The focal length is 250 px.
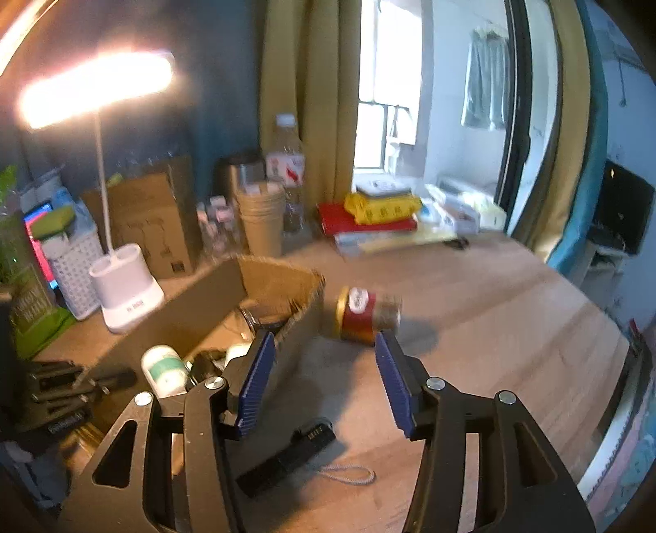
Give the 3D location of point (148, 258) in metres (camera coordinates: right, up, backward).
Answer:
(-0.274, 0.016, -0.326)

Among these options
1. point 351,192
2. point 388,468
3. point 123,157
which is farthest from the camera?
point 351,192

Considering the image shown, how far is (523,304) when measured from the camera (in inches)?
11.84

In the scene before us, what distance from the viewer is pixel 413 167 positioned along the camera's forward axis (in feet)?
6.808

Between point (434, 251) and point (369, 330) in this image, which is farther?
point (434, 251)

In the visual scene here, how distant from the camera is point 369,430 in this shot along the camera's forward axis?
182 millimetres

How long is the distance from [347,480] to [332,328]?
170mm

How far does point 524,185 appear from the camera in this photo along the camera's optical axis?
796mm

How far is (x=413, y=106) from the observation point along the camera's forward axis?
71.44 inches

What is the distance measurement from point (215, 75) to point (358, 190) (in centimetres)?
32.9

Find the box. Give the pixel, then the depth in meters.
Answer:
(282, 288), 0.286 meters

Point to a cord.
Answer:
(372, 475)

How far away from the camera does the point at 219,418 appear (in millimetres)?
64

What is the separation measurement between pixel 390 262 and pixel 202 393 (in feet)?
1.203

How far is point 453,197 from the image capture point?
19.57 inches

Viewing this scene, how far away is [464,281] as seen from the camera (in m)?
0.355

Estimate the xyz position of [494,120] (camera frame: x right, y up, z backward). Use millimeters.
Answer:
(1132, 982, -1184)

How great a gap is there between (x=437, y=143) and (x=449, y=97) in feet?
1.578

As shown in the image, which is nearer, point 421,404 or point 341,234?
point 421,404
